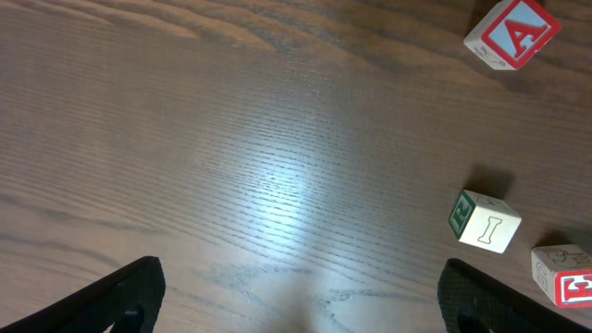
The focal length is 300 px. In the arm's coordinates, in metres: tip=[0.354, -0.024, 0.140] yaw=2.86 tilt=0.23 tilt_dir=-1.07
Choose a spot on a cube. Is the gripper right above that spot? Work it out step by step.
Cube: at (484, 221)
Going straight down, the gripper lands at: (328, 155)
Error right in the picture ≈ 0.108 m
Error up in the picture ≈ -0.031 m
Picture right, in the arm's axes = (cos(yaw), sin(yaw)) = (cos(2.86), sin(2.86)) = (-0.961, 0.278)
Picture up, in the arm's axes = (-sin(yaw), cos(yaw)) = (-0.278, -0.961)
Move = error right * picture right + error up * picture up = 0.108 * (-0.961, 0.278) + (-0.031) * (-0.278, -0.961) = (-0.095, 0.060) m
Goal = tip + move = (0.354, -0.024) + (-0.095, 0.060) = (0.259, 0.036) m
Length of the move = sqrt((-0.095)^2 + 0.060^2) = 0.112 m
Lined up (within 0.02 m)? 0.112 >= 0.02, so no
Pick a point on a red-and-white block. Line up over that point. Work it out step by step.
Red-and-white block: at (516, 28)
Going straight down, the gripper lands at: (328, 155)
Error right in the picture ≈ 0.103 m
Error up in the picture ≈ 0.087 m
Picture right, in the arm's axes = (cos(yaw), sin(yaw)) = (cos(2.86), sin(2.86)) = (-0.961, 0.278)
Picture up, in the arm's axes = (-sin(yaw), cos(yaw)) = (-0.278, -0.961)
Move = error right * picture right + error up * picture up = 0.103 * (-0.961, 0.278) + 0.087 * (-0.278, -0.961) = (-0.123, -0.055) m
Goal = tip + move = (0.354, -0.024) + (-0.123, -0.055) = (0.231, -0.079) m
Length of the move = sqrt((-0.123)^2 + (-0.055)^2) = 0.135 m
Lined up to begin with (within 0.02 m)? 0.135 >= 0.02, so no
